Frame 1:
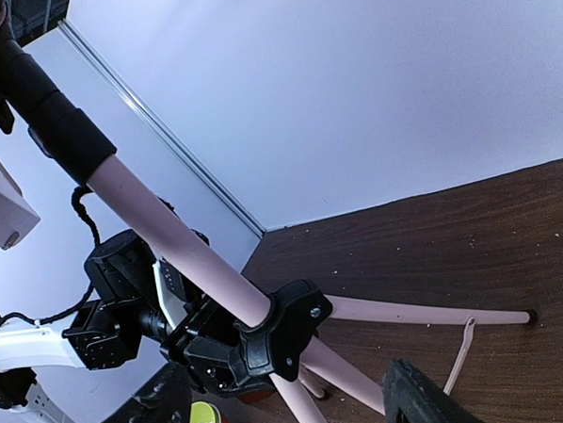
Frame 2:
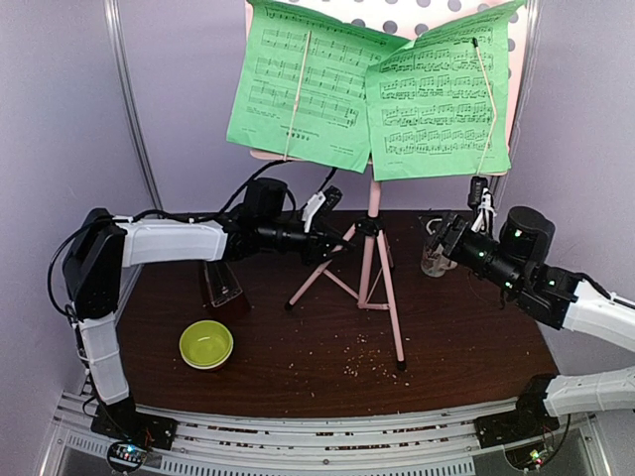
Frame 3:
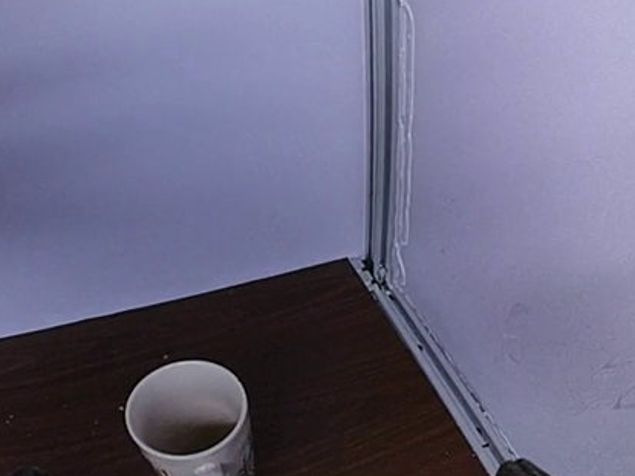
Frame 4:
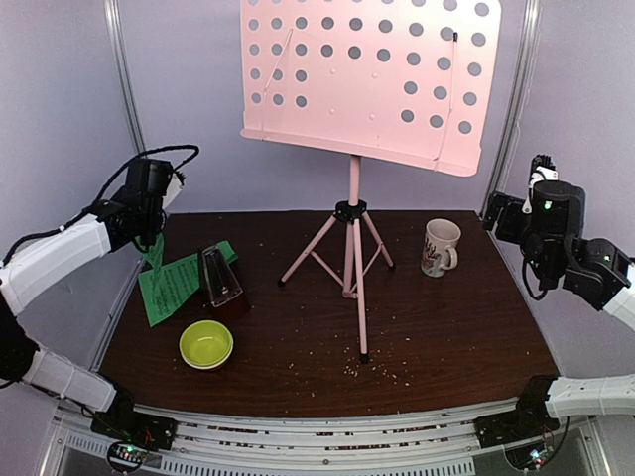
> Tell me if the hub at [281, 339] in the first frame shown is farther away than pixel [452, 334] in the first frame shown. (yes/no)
No
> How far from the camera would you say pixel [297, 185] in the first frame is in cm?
79.0 centimeters
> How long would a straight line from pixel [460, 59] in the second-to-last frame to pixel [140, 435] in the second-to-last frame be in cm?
42.6 centimeters
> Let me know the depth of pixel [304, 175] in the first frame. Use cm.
75.2 centimeters
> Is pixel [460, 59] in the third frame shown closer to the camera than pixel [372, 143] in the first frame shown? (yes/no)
Yes
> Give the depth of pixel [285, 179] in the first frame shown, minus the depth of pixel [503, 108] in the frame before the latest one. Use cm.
37.7 centimeters
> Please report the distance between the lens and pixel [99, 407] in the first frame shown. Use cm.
61.7 centimeters
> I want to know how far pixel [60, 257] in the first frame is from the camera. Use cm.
64.4 centimeters
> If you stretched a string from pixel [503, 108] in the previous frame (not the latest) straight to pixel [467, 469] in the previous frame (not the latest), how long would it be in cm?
33.1 centimeters
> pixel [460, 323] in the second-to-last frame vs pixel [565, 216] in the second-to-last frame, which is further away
Pixel [460, 323] in the second-to-last frame
